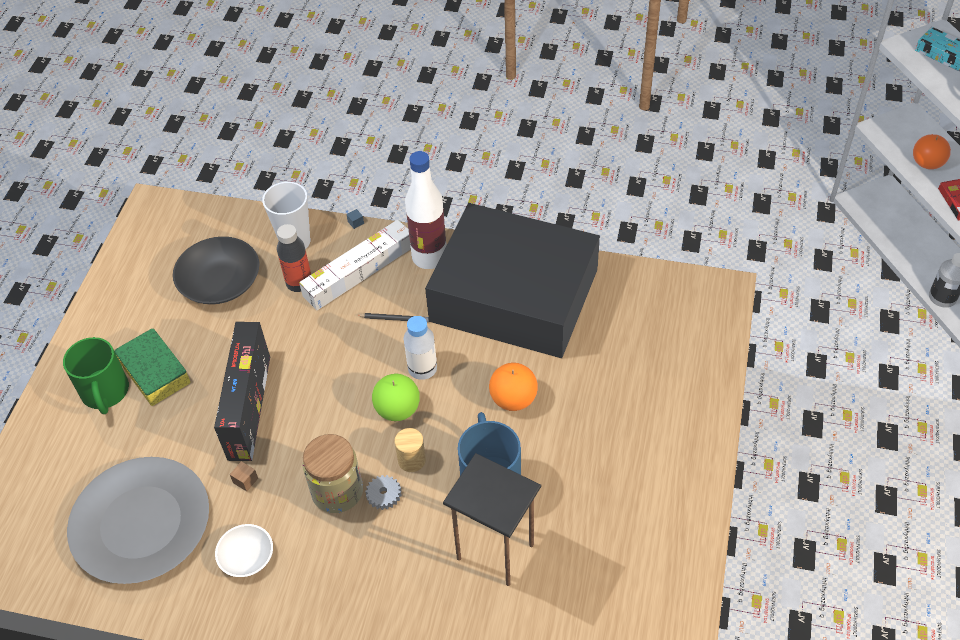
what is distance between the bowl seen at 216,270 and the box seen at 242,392 Approx. 0.34 m.
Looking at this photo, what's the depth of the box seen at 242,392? Approx. 1.72 m.
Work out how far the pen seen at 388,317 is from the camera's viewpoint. Approx. 1.91 m.
